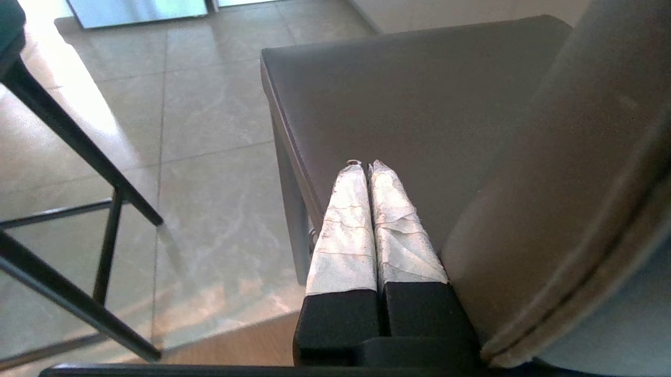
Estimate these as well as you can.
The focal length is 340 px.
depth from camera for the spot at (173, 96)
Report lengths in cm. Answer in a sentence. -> The spot at (173, 96) appears at a camera distance of 136.0 centimeters.
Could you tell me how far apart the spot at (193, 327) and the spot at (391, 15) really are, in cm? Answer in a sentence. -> The vector from the spot at (193, 327) to the spot at (391, 15) has a length of 133.6 centimeters.
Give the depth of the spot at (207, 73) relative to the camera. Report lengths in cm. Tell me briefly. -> The depth of the spot at (207, 73) is 148.0 centimeters.
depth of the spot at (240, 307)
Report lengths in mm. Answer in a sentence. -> From where the picture was taken, the spot at (240, 307) is about 788 millimeters away.
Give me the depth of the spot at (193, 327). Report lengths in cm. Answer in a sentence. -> Seen from the camera, the spot at (193, 327) lies at a depth of 75.5 centimeters.
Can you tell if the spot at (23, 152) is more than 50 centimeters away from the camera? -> yes
